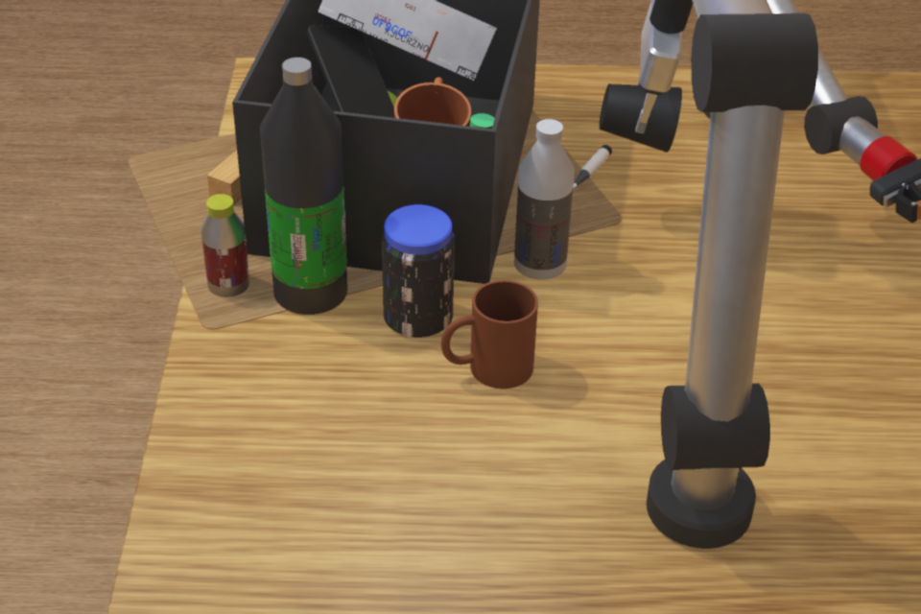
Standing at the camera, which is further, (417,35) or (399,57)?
(399,57)

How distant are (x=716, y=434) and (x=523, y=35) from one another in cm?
63.3

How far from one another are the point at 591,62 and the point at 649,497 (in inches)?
80.78

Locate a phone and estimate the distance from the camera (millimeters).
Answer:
(350, 71), 1796 millimeters

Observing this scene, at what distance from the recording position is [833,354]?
170.1 centimetres

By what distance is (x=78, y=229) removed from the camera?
2900mm

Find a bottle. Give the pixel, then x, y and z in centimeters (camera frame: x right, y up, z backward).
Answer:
[544, 205], at (9.7, 11.7, -171.9)

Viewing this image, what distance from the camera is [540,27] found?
3.517m

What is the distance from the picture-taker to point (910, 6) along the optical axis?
3.626 metres

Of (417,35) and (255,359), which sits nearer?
(255,359)

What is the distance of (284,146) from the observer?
5.192ft

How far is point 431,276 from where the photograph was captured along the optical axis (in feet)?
5.400

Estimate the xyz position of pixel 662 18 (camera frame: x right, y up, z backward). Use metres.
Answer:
(0.227, 0.324, -1.669)

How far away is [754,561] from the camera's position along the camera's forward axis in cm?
146.9

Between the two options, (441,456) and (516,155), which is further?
(516,155)

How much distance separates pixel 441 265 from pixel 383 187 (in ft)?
0.439

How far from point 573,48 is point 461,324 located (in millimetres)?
1960

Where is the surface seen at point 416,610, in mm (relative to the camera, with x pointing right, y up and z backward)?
(-42, -290, -1417)

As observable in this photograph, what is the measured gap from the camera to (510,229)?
6.113 feet
